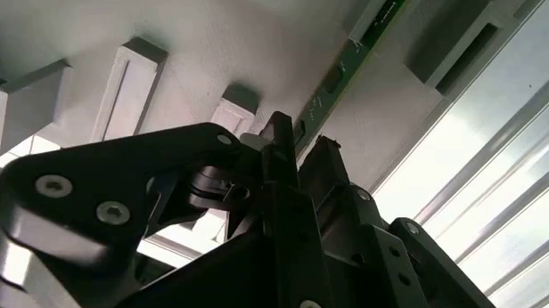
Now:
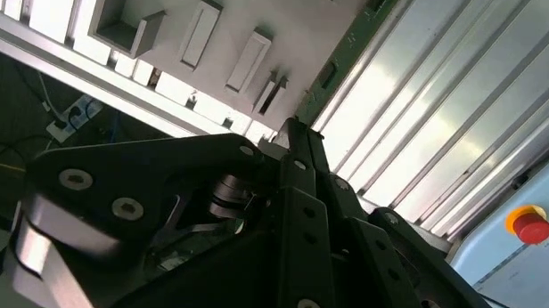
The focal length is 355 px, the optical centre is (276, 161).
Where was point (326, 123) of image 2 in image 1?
hidden
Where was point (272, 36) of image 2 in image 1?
[256, 102]
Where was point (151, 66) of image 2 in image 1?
[57, 144]
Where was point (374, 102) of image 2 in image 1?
[424, 197]
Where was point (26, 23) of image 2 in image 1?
out of view
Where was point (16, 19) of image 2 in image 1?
out of view
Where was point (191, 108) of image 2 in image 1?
hidden
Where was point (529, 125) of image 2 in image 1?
out of view
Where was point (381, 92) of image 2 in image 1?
[435, 182]
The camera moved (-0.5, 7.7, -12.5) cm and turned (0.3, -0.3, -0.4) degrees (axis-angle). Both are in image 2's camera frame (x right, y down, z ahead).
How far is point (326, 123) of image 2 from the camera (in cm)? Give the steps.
In image 1: hidden, so can't triangulate
Depth ≈ 34.2 cm
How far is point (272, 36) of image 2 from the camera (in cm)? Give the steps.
In image 1: (256, 102)
Lens distortion: small
Corrected for the turn = (256, 102) rotated by (-0.3, 0.3, 0.4) degrees = (258, 104)
Shift in y = 104 − 36 = 68 px
Pixels from centre = 104 − 161 = -57 px
Depth = (focal length × move down − pixels from centre × move ahead) / shift = (355 × 7.7 − (-57) × (-12.5)) / 68 = (2733.5 − 712.5) / 68 = 2021 / 68 = 29.7 cm
